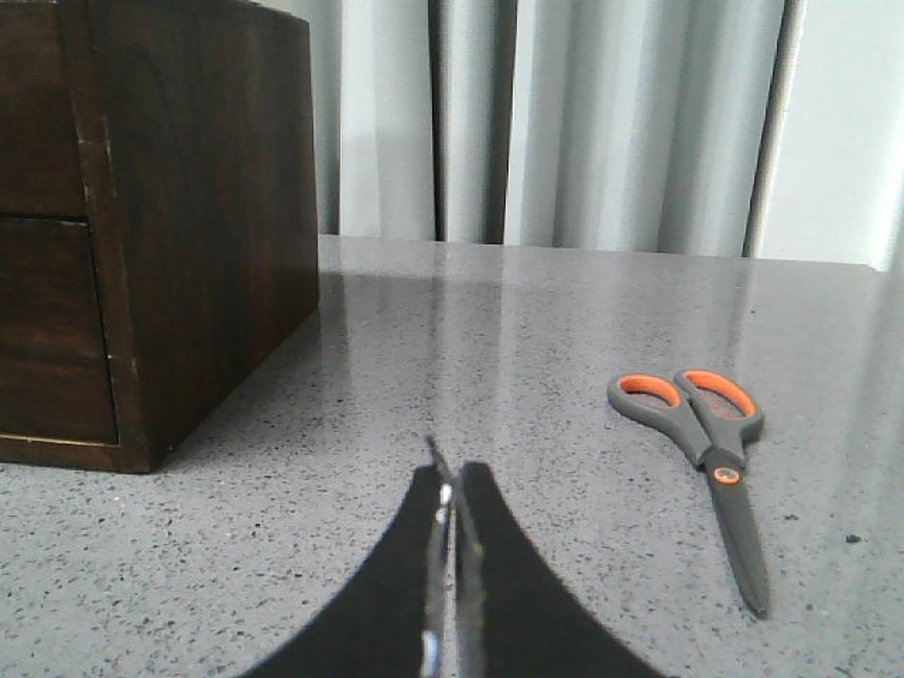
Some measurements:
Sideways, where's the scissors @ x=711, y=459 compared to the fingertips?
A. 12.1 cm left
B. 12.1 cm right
B

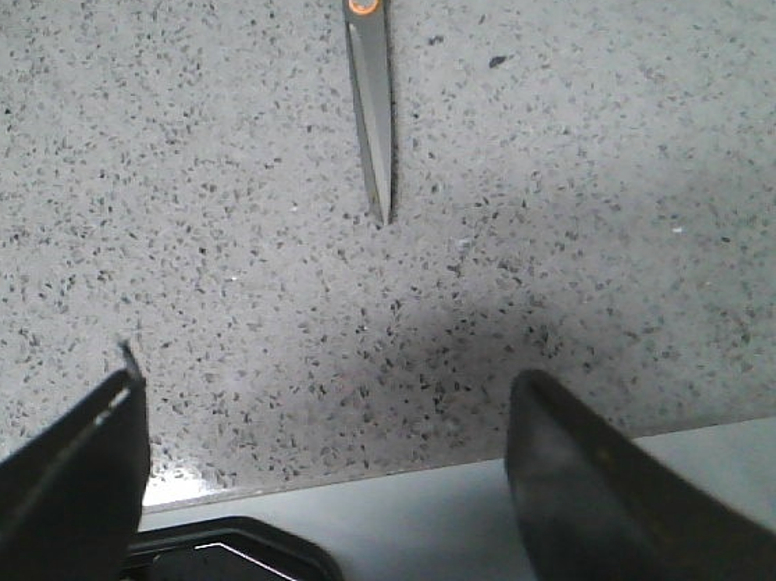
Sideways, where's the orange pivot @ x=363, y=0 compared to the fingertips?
1.2 cm right

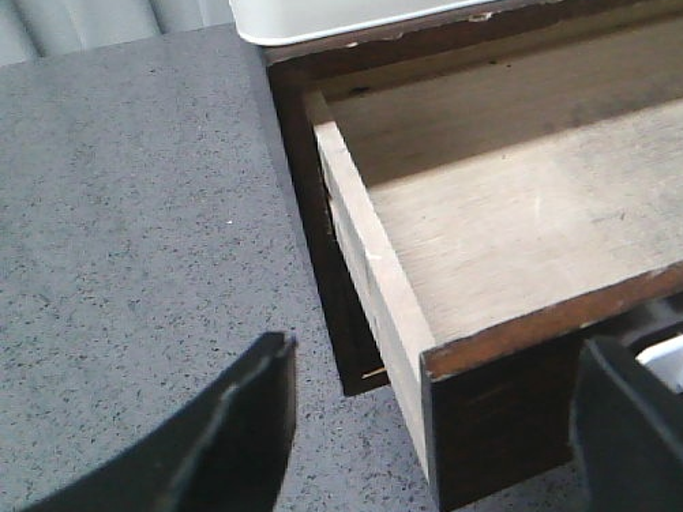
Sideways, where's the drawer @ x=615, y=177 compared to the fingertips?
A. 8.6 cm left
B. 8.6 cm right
B

